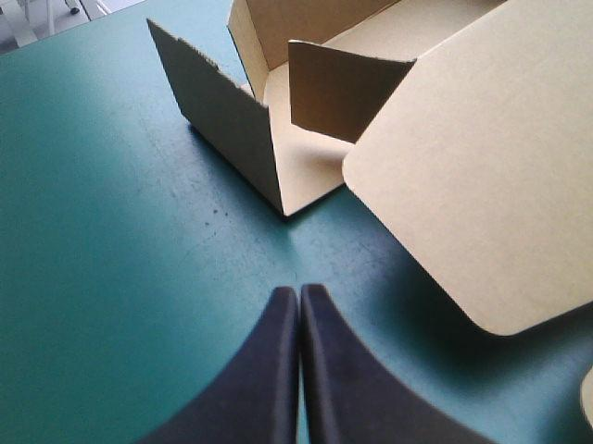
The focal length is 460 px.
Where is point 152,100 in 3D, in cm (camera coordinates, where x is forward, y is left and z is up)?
(49.5, 15.1, 10.7)

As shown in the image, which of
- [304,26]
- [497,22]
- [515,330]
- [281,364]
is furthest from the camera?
[304,26]

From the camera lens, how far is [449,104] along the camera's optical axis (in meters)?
0.296

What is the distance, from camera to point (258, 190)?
1.244ft

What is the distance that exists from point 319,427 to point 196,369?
240 mm

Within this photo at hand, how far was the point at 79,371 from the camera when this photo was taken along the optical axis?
296 millimetres

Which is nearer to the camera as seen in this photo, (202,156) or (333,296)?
(333,296)

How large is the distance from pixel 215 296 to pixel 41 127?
31.1 centimetres

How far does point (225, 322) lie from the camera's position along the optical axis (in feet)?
0.997

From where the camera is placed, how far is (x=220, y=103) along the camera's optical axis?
352 millimetres

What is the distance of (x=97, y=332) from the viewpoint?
313 mm

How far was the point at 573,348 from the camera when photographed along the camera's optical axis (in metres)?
0.262

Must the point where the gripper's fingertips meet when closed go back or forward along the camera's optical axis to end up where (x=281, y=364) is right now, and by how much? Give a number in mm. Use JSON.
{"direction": "back", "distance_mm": 40}

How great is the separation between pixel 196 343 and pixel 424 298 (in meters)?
0.149

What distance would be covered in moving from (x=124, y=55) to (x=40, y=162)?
186mm

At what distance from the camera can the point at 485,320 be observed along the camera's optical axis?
23.7 centimetres

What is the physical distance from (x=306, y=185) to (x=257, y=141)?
0.219ft

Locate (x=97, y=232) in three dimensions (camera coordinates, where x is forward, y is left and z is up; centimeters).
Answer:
(37.7, 15.9, -2.7)

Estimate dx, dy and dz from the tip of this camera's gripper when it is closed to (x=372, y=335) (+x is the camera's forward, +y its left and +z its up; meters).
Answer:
(0.163, -0.048, -0.052)

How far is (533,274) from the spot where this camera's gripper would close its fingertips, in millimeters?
174

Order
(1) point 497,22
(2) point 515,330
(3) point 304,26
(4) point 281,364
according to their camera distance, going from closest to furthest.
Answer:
1. (4) point 281,364
2. (2) point 515,330
3. (1) point 497,22
4. (3) point 304,26

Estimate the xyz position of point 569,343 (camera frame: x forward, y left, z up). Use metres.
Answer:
(0.264, -0.157, -0.082)

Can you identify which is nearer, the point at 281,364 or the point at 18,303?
the point at 281,364

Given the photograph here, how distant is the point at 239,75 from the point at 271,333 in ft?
1.452

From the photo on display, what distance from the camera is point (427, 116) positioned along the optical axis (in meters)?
0.296

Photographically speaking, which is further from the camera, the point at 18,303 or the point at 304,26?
the point at 304,26

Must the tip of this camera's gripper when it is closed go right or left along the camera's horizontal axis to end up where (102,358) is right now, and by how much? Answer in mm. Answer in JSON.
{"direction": "left", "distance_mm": 125}
